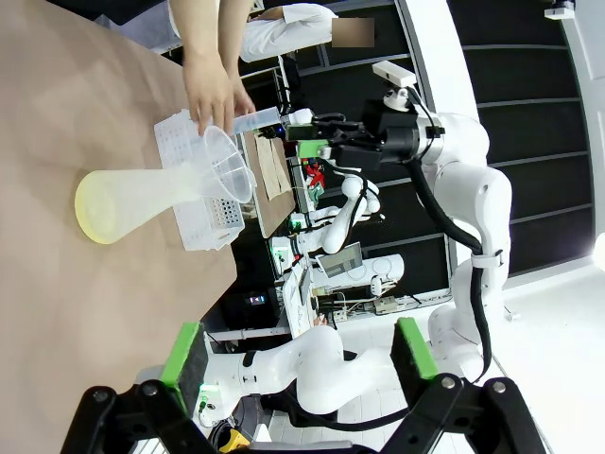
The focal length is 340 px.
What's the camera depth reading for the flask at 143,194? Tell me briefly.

I'd estimate 39.3 cm.

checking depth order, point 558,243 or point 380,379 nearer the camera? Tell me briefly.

Point 380,379 is in front.

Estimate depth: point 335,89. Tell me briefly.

The depth is 440.9 cm.

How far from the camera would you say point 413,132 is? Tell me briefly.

I'd estimate 45.7 cm.

